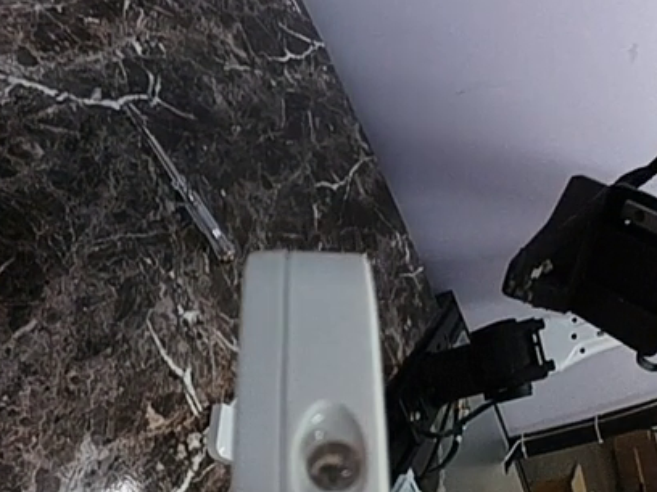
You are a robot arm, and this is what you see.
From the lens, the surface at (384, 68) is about 80.0 cm away.
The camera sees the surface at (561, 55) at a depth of 68.7 cm.
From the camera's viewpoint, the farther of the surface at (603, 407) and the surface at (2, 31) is the surface at (603, 407).
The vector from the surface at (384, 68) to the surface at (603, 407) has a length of 62.8 cm.
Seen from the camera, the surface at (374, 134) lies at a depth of 83.2 cm.
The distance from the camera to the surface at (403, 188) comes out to 83.3 cm.
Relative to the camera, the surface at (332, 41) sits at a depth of 82.1 cm.
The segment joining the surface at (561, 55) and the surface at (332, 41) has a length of 34.8 cm.
